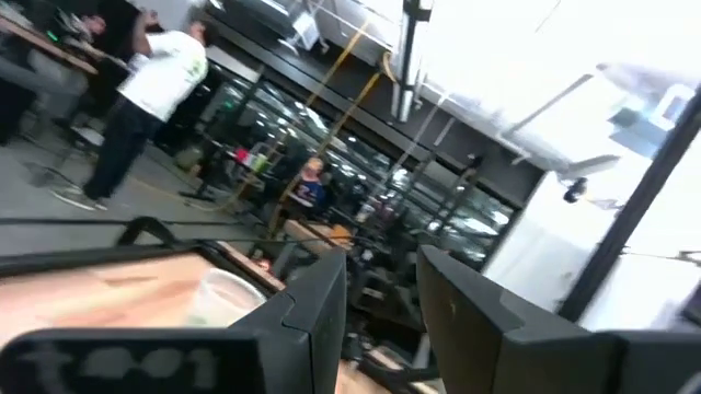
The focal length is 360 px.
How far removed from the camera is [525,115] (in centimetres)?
343.4

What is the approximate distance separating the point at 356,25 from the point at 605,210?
3.256 meters

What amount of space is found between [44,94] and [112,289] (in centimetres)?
324.7

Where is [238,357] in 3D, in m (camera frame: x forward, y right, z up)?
(0.035, -0.012, -0.016)

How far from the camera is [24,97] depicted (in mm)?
2514

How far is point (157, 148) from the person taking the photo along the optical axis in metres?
4.784

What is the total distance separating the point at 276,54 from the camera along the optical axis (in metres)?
4.526

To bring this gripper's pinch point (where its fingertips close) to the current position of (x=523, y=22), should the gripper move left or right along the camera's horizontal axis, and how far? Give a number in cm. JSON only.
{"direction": "right", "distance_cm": 120.4}

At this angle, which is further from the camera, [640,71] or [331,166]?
[331,166]

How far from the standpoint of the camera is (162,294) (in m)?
0.545

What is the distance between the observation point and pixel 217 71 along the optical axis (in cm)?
470.6

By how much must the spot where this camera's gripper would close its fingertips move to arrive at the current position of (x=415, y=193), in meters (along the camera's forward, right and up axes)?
(3.979, 0.709, 0.100)

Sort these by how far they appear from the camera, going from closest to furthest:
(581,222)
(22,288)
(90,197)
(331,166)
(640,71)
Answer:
1. (22,288)
2. (640,71)
3. (90,197)
4. (581,222)
5. (331,166)

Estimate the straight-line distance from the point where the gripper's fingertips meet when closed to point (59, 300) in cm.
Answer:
46.8

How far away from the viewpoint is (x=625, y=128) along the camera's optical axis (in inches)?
110.75

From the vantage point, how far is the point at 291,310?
67mm

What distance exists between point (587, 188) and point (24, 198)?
4.608m

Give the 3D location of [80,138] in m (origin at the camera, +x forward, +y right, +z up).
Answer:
(3.057, -2.375, 0.538)

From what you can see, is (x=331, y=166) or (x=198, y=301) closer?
(x=198, y=301)

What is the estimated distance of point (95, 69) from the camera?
2.901 meters

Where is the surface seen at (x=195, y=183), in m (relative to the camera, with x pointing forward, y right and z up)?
(4.566, -2.035, 0.218)

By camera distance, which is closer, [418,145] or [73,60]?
[73,60]

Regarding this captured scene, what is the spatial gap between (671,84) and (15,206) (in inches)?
161.93

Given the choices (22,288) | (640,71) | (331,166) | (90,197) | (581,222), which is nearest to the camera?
(22,288)

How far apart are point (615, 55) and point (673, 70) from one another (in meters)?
0.333

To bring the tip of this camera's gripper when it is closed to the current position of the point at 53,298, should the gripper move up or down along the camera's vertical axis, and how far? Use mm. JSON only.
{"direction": "down", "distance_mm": 94}

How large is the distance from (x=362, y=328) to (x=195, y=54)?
2560 millimetres
